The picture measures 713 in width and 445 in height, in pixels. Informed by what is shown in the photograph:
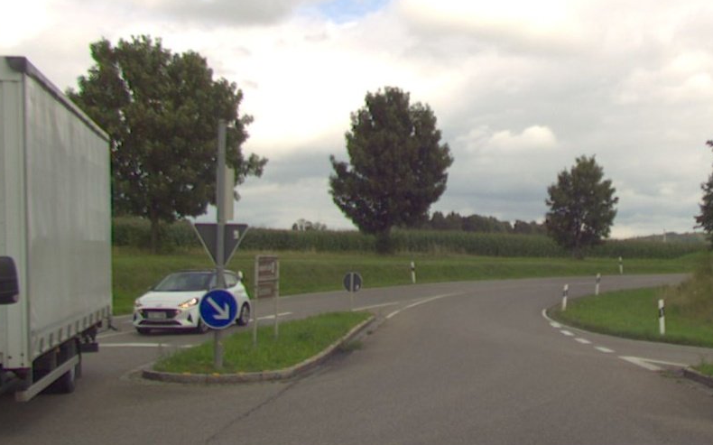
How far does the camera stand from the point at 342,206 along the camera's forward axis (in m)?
60.9

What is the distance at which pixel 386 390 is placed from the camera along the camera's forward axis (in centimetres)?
1251

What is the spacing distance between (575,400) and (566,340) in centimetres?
1184

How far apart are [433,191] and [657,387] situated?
45592 mm

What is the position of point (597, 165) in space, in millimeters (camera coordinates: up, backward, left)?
(4515, -71116, -19486)

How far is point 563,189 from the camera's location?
69.7 m

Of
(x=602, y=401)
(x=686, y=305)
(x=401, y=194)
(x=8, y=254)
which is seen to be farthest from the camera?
(x=401, y=194)

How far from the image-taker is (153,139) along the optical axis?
144 feet

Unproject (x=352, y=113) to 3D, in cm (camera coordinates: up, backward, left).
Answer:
(703, -6086, 15)

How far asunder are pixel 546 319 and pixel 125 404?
21817 mm

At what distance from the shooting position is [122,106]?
4467 cm

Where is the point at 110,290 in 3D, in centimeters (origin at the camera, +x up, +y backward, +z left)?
(-103, -1449, 375)

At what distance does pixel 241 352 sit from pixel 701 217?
218 ft

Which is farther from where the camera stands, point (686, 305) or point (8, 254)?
point (686, 305)

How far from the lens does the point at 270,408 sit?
1092 cm

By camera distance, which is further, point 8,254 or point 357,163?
point 357,163

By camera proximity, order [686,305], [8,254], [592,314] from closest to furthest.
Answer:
[8,254], [686,305], [592,314]

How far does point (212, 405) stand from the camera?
11.2 m

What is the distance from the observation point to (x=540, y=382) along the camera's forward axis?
1315 centimetres

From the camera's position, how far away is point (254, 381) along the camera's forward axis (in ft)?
45.1

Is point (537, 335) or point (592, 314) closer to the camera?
point (537, 335)

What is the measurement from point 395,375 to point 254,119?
112 ft

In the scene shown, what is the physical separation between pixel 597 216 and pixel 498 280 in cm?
2227
